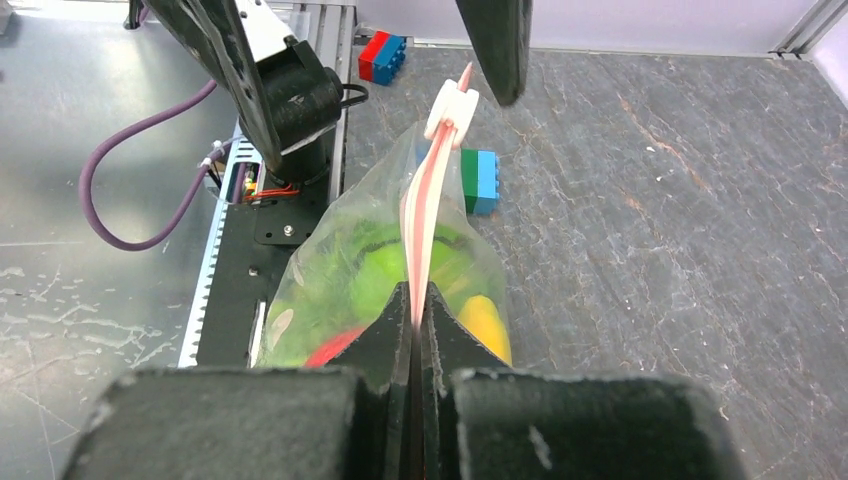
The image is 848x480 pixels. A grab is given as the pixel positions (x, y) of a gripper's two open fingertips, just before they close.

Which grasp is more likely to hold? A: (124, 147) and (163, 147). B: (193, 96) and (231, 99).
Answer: A

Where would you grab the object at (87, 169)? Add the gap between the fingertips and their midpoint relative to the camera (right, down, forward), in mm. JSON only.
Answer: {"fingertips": [[132, 143], [170, 142]], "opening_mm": 31, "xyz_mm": [-231, -84, 366]}

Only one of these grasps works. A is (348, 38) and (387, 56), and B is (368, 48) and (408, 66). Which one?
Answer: B

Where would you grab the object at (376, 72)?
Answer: [[352, 71], [411, 55]]

